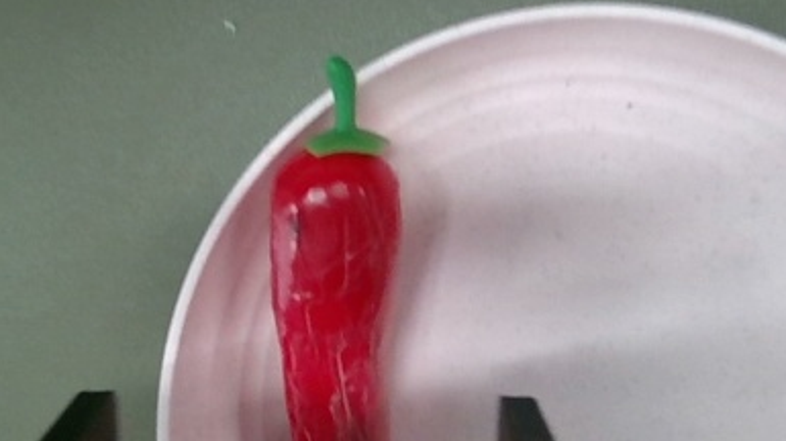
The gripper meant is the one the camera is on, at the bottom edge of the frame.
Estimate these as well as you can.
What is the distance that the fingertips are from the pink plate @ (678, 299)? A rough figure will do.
Approx. 4 inches.
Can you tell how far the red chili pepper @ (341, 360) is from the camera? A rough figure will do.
Approx. 7 inches.
